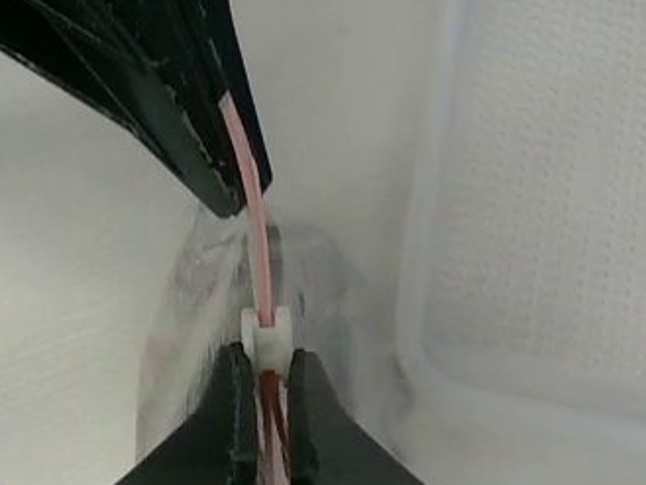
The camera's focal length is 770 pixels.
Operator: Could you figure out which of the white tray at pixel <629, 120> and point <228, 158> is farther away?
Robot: The white tray at pixel <629, 120>
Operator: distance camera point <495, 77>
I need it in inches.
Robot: 20.0in
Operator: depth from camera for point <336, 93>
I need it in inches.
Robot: 19.5in
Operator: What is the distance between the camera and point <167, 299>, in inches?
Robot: 17.8in
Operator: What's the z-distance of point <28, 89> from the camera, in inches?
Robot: 18.3in
